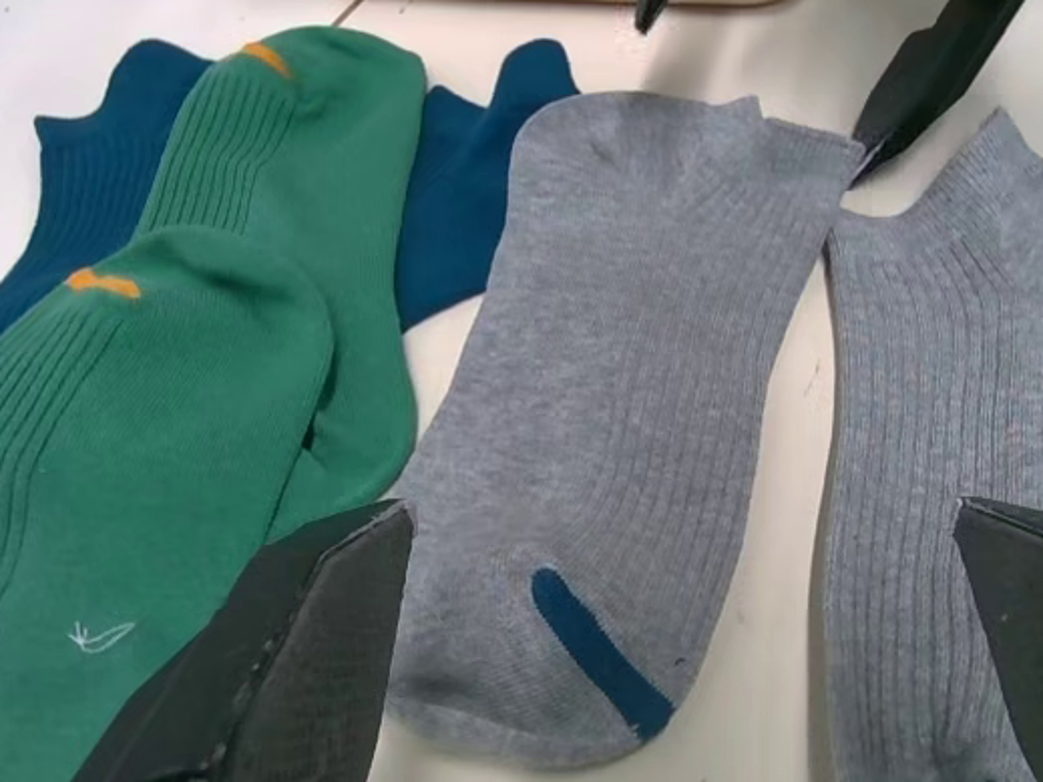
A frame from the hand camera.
1. Estimate the grey sock located at (577, 479)'s real width, not how big it looks in the image. I need it in inches. Number only.
3.1
2. Straight-line distance, the green sock located at (296, 135) to the grey sock located at (577, 479) (inches)? Number only.
6.6
